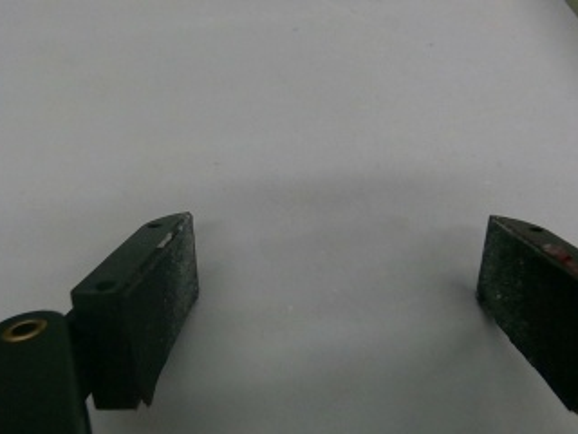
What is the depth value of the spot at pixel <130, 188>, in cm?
10.7
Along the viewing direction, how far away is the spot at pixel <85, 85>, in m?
0.133
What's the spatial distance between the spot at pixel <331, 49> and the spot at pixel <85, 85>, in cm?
8.7
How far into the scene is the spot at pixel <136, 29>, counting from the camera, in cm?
15.5
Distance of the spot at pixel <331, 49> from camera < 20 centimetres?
Yes
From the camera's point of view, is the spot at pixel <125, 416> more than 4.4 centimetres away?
Yes
